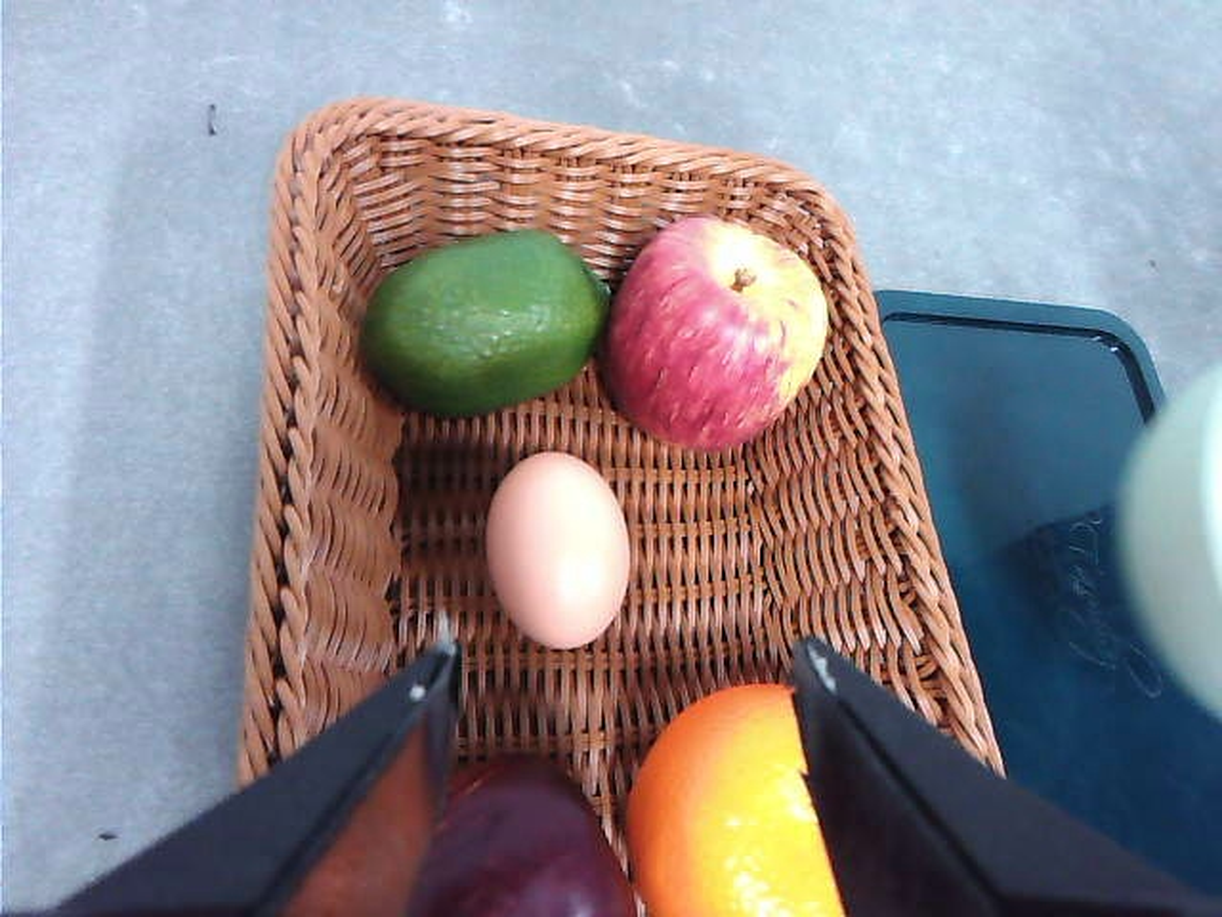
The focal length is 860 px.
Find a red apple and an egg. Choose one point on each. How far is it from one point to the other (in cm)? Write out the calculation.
Red apple: at (718, 314), depth ~ 26.3 cm
Egg: at (558, 530), depth ~ 25.3 cm
Offset in the image plane ~ 8.0 cm
Depth offset = 26.3 - 25.3 = 1.0 cm
Distance = sqrt(offset in the image plane**2 + depth offset**2) = sqrt(8.0**2 + 1.0**2) = 8.1 cm
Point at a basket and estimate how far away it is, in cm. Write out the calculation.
Location: (774, 539)
Opposite edges: (616, 822), (656, 139)
Apparent size = sqrt((656 - 616)**2 + (822 - 139)**2) = 684 px
Physical size ~ 22.8 cm
Depth = focal length * physical size / apparent size = 860 * 22.8 / 684 = 28.7 cm
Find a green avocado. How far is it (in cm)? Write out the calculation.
Location: (482, 325)
Opposite edges: (366, 358), (606, 287)
Apparent size = sqrt((606 - 366)**2 + (358 - 287)**2) = 250 px
Physical size ~ 8.1 cm
Depth = focal length * physical size / apparent size = 860 * 8.1 / 250 = 27.9 cm
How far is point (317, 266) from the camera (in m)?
0.252
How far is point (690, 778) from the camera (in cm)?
22.3
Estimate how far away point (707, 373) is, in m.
0.268
